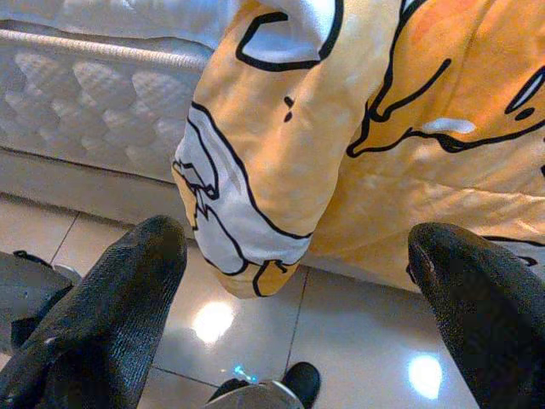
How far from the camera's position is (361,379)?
63.4cm

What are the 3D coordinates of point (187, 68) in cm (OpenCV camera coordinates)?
(-7.6, -12.1, 30.6)

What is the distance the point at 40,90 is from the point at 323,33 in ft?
1.154

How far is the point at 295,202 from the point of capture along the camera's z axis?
0.874 feet

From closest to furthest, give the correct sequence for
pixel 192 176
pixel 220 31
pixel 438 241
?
pixel 438 241, pixel 220 31, pixel 192 176

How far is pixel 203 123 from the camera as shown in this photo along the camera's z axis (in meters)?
0.287

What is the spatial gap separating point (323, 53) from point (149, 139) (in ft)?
0.925

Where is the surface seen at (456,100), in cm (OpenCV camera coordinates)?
(13.4, -7.5, 24.6)

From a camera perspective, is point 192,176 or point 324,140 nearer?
point 324,140

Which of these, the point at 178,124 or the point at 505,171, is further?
the point at 178,124

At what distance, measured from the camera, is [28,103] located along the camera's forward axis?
1.335 feet

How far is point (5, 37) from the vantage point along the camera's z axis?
0.326m

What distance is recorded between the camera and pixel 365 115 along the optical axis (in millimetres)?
258

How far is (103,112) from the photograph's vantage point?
389 mm

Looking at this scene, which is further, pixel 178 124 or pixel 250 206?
pixel 178 124

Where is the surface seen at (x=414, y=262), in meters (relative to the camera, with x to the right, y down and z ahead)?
(0.042, 0.017, 0.099)

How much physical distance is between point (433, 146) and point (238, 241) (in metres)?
0.194

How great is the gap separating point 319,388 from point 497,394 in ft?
2.034

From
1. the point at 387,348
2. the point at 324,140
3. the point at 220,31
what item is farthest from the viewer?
the point at 387,348

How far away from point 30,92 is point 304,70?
352 mm

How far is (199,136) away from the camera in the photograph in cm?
29.9

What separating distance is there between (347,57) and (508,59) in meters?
0.122

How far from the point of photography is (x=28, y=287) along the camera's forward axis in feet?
1.107
